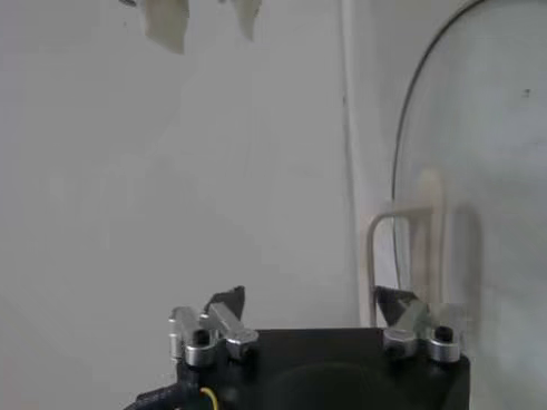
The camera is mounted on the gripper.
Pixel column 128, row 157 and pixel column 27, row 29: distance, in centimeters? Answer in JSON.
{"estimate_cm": 22.8}
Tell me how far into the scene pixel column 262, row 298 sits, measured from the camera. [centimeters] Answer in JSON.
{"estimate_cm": 62.2}
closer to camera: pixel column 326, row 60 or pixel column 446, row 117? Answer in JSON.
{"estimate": "pixel column 446, row 117"}
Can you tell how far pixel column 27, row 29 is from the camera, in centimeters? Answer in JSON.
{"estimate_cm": 55.0}
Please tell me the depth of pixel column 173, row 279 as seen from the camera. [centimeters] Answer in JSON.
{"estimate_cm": 61.8}
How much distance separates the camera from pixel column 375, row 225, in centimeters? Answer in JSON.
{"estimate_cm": 45.9}
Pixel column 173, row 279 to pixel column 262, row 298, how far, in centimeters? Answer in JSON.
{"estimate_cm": 15.2}
